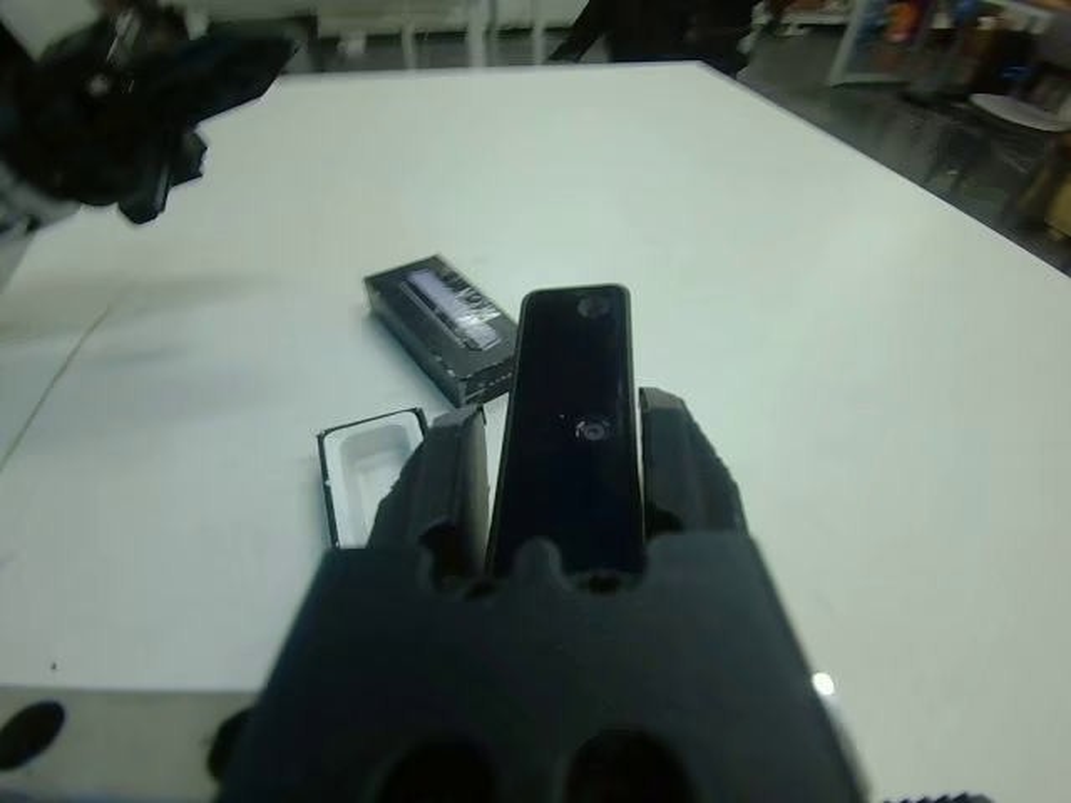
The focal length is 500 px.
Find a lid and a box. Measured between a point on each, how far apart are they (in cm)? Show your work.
Lid: at (442, 322), depth ≈ 28.9 cm
Box: at (368, 474), depth ≈ 24.1 cm
Difference across the image ≈ 8.8 cm
Depth difference = 28.9 − 24.1 = 4.8 cm
Distance = √(difference across the image² + depth difference²) = √(8.8² + 4.8²) = 10.0 cm
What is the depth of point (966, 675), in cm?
19.8
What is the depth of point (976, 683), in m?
0.196
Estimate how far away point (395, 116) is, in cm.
56.9
